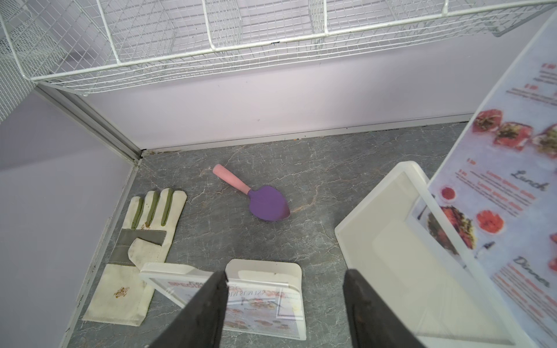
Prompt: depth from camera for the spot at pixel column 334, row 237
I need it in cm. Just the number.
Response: 39.2

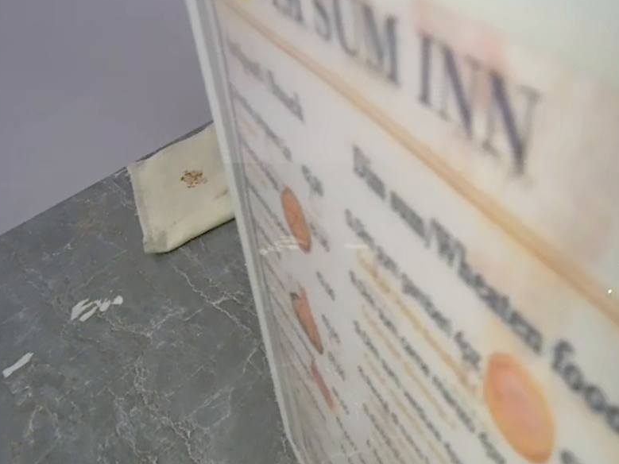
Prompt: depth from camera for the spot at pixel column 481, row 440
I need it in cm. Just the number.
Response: 7.8

